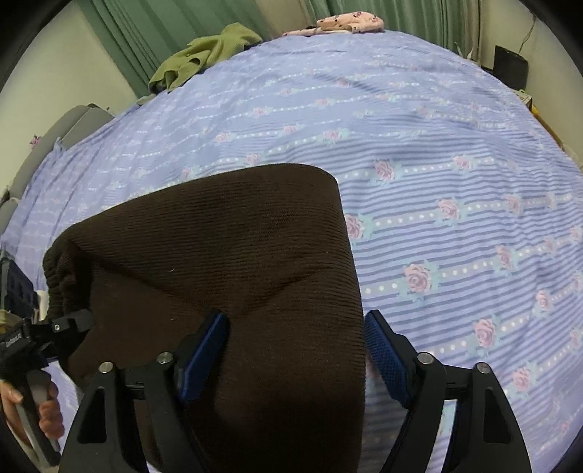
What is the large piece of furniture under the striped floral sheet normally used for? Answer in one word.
Sleeping
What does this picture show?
Black gripper jaws are at a dark brown ribbed garment lying on a bed with a blue and white striped floral sheet.
I want the one farther from the camera, the spot at pixel column 345, row 335 or the spot at pixel column 156, row 134.
The spot at pixel column 156, row 134 lies farther out.
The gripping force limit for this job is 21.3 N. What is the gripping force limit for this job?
The gripping force limit is 21.3 N.
what depth is the spot at pixel column 395, row 302 at
I need it in m.
It's about 0.127 meters away.
Please tell me the depth of the spot at pixel column 325, row 328 as seen from the camera. I need it in m.
0.099 meters from the camera.
which is deeper the spot at pixel column 171, row 181 or the dark brown ribbed pants at column 233, row 254
That would be the spot at pixel column 171, row 181.
